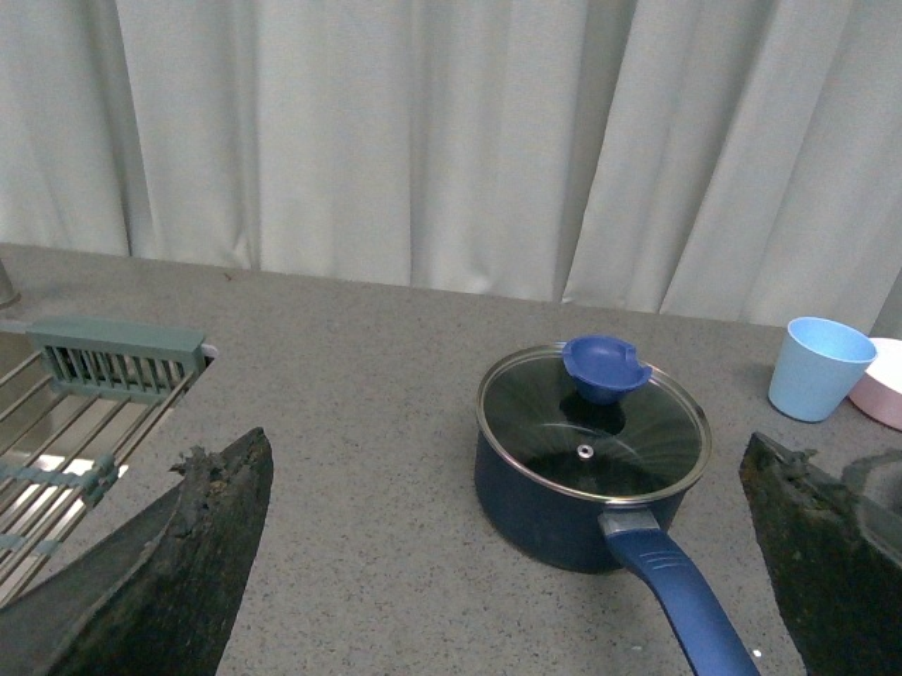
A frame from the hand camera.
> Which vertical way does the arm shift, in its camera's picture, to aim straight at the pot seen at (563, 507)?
Down
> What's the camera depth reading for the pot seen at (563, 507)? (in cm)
~35.1 centimeters
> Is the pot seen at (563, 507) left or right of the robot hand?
Right
